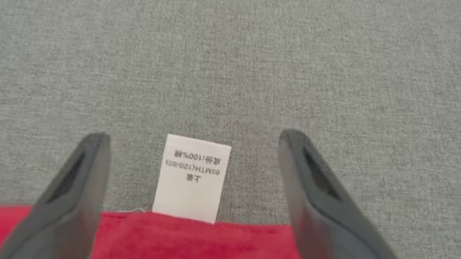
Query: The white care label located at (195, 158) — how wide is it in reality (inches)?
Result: 1.0 inches or so.
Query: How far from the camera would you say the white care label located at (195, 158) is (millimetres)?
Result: Depth: 164 millimetres.
